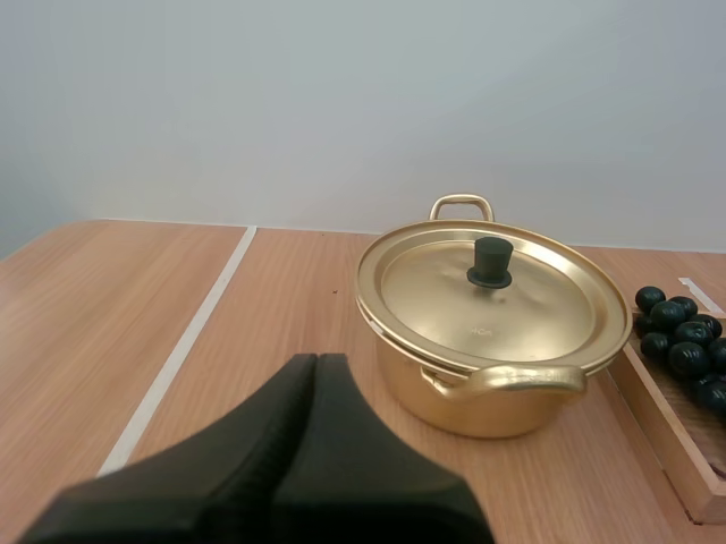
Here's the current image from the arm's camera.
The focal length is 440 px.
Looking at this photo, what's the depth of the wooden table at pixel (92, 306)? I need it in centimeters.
37 cm.
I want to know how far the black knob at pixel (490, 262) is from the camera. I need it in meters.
0.27 m.
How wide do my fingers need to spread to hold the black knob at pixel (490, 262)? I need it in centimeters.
2 cm.
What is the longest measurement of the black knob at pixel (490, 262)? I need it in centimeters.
3 cm.
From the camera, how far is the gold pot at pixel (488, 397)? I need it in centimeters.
21 cm.
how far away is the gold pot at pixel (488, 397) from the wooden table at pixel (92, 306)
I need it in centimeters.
33 cm.
